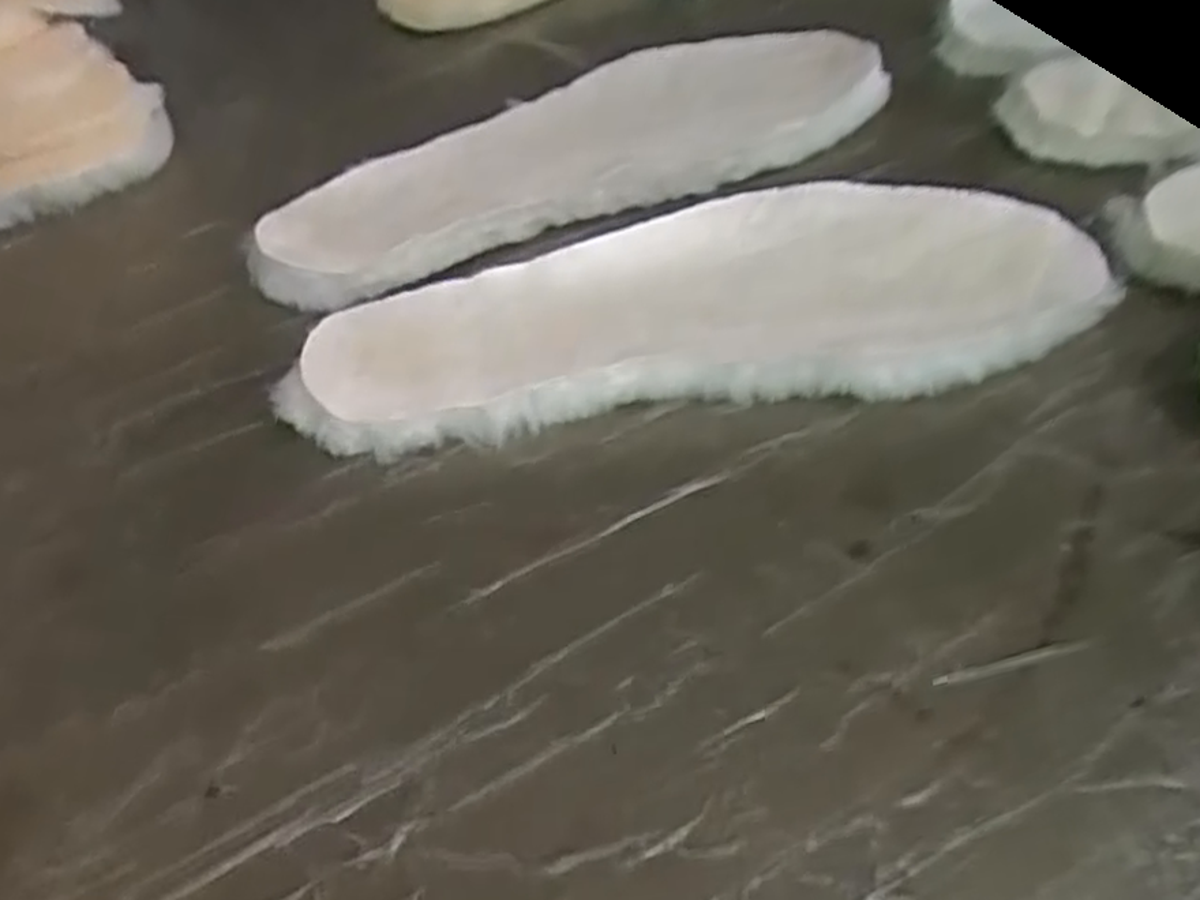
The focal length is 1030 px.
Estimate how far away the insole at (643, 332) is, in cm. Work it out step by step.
Edges: (272, 386), (1121, 294)
Physical size ≈ 30.6 cm
Size in pixels = √((1121 - 272)² + (386 - 294)²) = 854 px
Depth = focal length × physical size / size in pixels = 1030 × 30.6 / 854 = 36.9 cm
